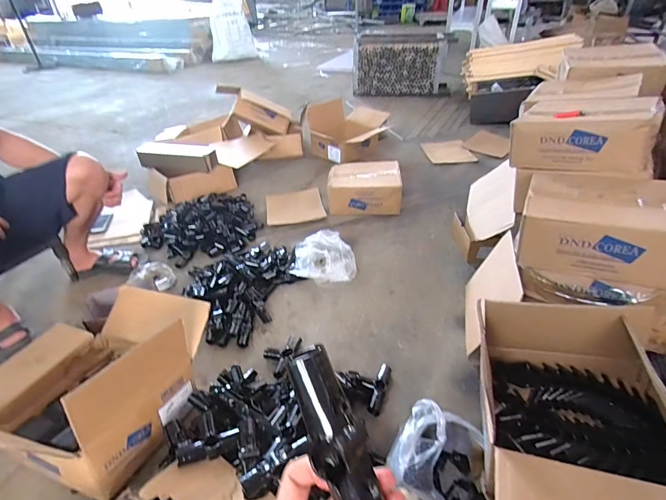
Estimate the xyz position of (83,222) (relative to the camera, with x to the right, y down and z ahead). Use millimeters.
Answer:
(-856, -96, 1260)

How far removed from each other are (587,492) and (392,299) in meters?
0.721

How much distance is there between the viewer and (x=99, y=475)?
0.700 m

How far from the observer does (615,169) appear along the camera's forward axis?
988 mm

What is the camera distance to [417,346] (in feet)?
3.518

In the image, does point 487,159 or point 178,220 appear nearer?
point 178,220

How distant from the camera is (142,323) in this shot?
1013mm

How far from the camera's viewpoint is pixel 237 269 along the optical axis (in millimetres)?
1281

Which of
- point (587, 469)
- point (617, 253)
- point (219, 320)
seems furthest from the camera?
point (219, 320)

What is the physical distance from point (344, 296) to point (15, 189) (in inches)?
43.56

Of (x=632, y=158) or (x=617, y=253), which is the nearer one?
(x=617, y=253)

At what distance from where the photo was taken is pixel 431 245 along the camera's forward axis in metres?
1.521

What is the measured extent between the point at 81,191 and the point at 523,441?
4.515 feet

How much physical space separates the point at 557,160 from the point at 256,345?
103.5 centimetres

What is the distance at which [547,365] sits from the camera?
84.6 cm

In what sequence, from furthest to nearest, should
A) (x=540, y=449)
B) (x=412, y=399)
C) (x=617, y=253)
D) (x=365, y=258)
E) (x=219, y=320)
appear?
(x=365, y=258), (x=219, y=320), (x=412, y=399), (x=617, y=253), (x=540, y=449)

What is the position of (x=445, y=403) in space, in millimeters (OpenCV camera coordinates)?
(283, 386, 923)

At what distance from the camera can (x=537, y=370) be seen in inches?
33.57

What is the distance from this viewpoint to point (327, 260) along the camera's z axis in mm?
1344

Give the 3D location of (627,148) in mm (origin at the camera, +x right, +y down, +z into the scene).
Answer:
(776, -268, 967)

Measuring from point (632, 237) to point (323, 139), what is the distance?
69.87 inches

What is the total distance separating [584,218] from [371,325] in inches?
24.81

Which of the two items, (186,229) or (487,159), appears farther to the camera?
(487,159)
